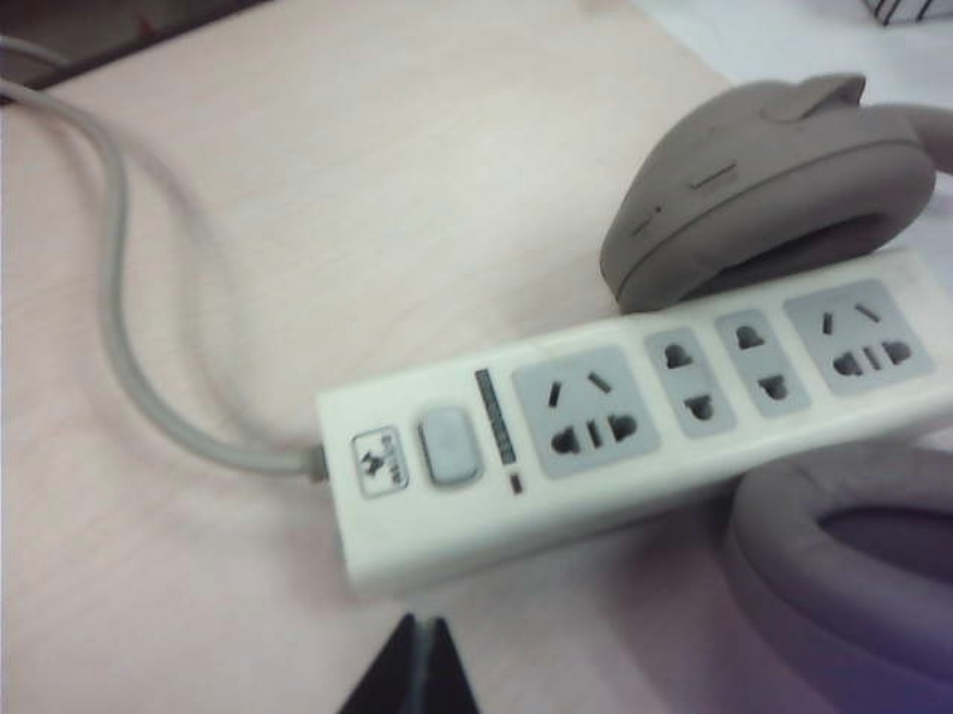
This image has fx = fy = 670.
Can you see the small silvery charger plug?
no
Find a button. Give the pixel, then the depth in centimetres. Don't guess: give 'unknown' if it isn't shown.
(448, 448), 18.0cm
